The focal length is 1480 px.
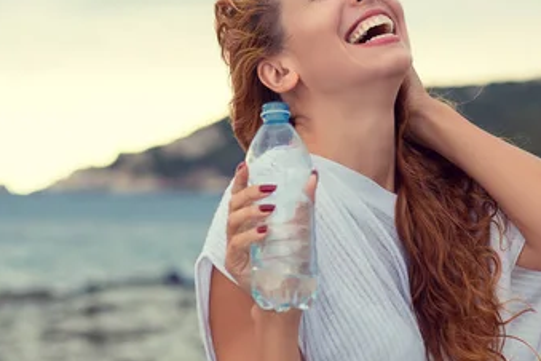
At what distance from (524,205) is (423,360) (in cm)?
38

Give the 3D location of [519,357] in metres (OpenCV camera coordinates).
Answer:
(0.54, 0.38, 3.20)

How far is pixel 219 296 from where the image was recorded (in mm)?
2821

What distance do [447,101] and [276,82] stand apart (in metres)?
0.44

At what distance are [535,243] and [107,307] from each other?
42.3 feet

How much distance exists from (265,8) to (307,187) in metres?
0.61

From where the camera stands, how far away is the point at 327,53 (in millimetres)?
2900

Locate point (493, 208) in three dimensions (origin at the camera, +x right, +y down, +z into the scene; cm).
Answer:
(48, 6, 316)

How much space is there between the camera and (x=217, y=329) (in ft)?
9.28

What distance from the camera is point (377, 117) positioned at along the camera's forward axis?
2973 mm

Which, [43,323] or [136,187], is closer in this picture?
[43,323]

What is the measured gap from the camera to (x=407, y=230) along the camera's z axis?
3013 mm

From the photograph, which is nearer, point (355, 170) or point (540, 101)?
point (355, 170)

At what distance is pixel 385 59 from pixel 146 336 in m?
11.1

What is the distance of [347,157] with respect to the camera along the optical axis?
3.00 metres

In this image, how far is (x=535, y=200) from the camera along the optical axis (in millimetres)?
3037

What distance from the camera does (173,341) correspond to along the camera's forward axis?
13.1 meters

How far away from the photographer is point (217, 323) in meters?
2.83

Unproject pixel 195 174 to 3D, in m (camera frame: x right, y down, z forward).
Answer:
(-2.34, -0.18, 46.24)

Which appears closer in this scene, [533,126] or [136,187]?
[533,126]

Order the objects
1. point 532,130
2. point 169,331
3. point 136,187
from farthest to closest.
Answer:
point 136,187, point 532,130, point 169,331

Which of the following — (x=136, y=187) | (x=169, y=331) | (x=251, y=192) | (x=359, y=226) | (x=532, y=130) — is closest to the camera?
(x=251, y=192)

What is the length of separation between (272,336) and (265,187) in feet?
0.91
